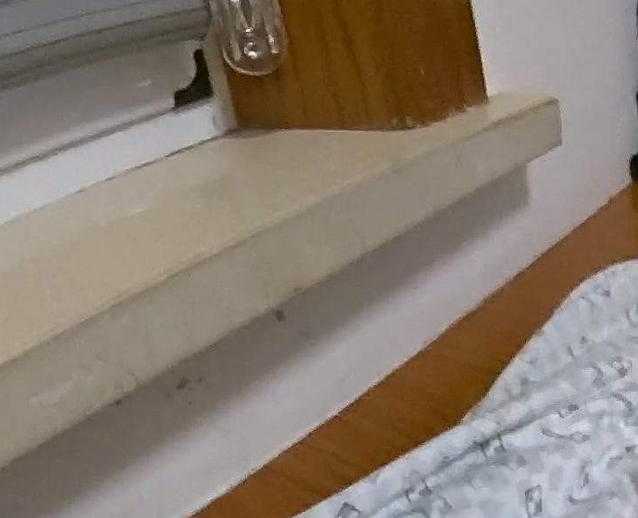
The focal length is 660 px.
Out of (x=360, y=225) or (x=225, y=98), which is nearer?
(x=360, y=225)

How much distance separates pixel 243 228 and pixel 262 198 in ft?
0.088

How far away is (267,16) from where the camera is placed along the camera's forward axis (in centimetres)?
28.4

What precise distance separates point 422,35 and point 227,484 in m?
0.209

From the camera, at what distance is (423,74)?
11.29 inches

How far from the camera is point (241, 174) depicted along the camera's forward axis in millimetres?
254

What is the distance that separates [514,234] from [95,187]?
23.9cm

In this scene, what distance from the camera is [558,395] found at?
0.853ft

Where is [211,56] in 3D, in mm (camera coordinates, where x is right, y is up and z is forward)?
(-49, 101, 316)

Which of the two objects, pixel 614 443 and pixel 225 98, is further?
pixel 225 98

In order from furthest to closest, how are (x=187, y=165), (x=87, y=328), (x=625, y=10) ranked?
1. (x=625, y=10)
2. (x=187, y=165)
3. (x=87, y=328)

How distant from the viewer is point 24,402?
0.141 meters

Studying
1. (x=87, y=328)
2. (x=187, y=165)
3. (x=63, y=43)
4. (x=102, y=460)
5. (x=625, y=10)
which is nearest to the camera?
(x=87, y=328)

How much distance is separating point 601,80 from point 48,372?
1.543 feet

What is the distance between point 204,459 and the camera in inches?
9.37

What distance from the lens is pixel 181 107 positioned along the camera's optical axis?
0.323 m

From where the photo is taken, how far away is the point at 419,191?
0.248 meters

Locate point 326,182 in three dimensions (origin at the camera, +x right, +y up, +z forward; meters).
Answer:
(0.003, 0.026, 0.223)

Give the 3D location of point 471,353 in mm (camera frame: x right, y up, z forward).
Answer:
(77, -45, 322)

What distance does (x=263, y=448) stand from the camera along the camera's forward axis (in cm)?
26.0

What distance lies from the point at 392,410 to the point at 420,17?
0.174m

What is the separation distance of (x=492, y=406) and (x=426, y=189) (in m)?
0.090

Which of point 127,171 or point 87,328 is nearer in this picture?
point 87,328
